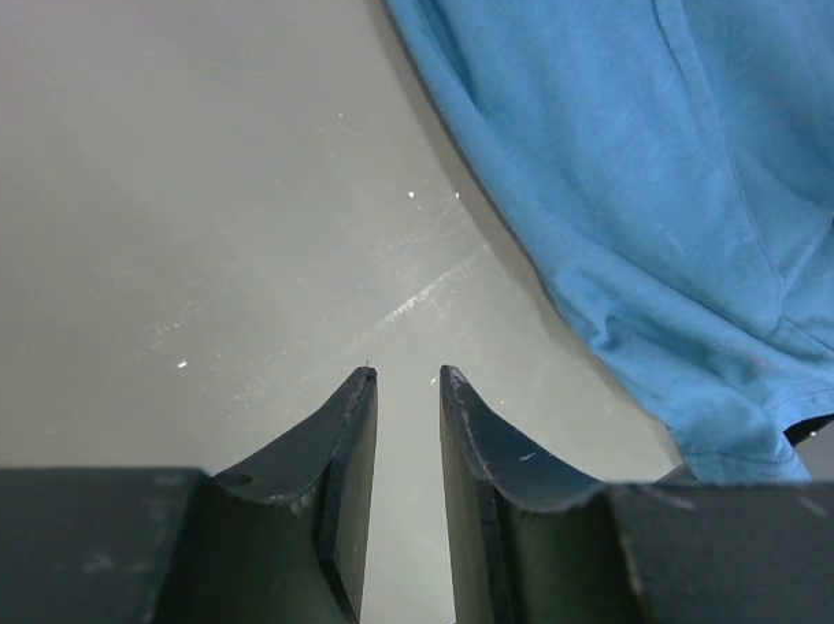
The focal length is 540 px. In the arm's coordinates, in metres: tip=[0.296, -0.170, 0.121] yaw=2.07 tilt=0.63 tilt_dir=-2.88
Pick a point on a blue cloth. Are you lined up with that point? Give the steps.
Blue cloth: pixel (644, 126)
Spot straight below the gripper: (371, 296)
Error right in the picture ≈ 0.123 m
Error up in the picture ≈ 0.074 m
Picture right, in the arm's axes = (cos(yaw), sin(yaw)) = (cos(2.07), sin(2.07)) = (-0.479, 0.878)
Picture up, in the arm's axes = (-sin(yaw), cos(yaw)) = (-0.878, -0.479)
Move = error right × picture right + error up × picture up = 0.123 × (-0.479, 0.878) + 0.074 × (-0.878, -0.479) = (-0.124, 0.073) m
New position = tip + move = (0.296, -0.170) + (-0.124, 0.073) = (0.172, -0.097) m
Distance to move = √((-0.124)² + 0.073²) = 0.144 m
Lined up (within 0.02 m)? 0.144 ≥ 0.02, so no
